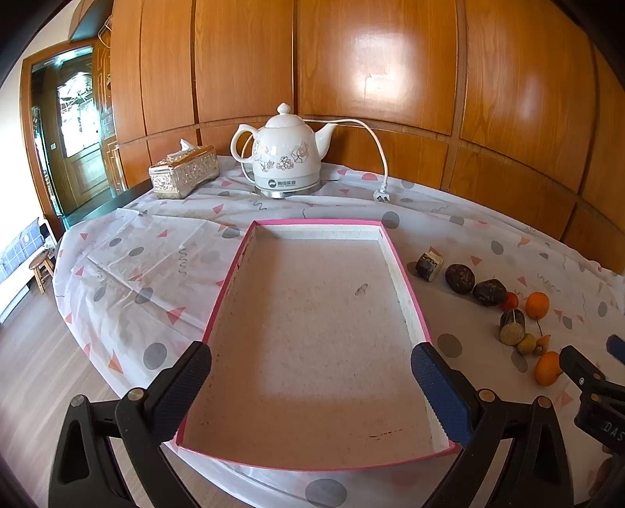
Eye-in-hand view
Question: Please compare the white floral kettle at pixel <287, 156> and the silver tissue box at pixel <184, 176> and say which is nearer to the camera. Answer in JSON.
Answer: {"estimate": "white floral kettle"}

Question: Of the shallow pink-edged tray at pixel <401, 275> and the point at <209, 465>, which lies nearer to the camera? Answer in JSON.
Answer: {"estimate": "point at <209, 465>"}

Question: Say whether the point at <485, 115> sits closer to the lens than the point at <449, 192> does. Answer in JSON.
Answer: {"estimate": true}

Question: Distance of the point at <362, 451> from camera < 30 centimetres? Answer in JSON.
Answer: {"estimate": true}

Question: Is the point at <345, 144> more distant from the camera than 32 centimetres? Answer in JSON.
Answer: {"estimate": true}

